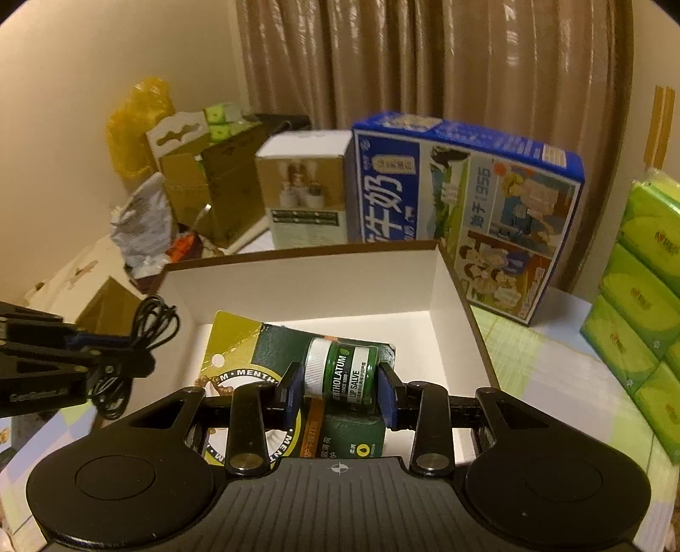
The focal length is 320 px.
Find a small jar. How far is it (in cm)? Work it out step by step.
Pixel: (338, 370)
Edges: (336, 400), (345, 343)
Size in the image = √((345 - 336)² + (400 - 343)²) = 58 px
Physical size ≈ 2.5 cm
Distance from the camera = focal length × physical size / size in the image = 320 × 2.5 / 58 = 13.8 cm
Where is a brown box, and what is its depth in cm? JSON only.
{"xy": [202, 173], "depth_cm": 96.8}
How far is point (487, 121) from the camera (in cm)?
103.8
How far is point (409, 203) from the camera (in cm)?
38.5
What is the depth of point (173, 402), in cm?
8.0
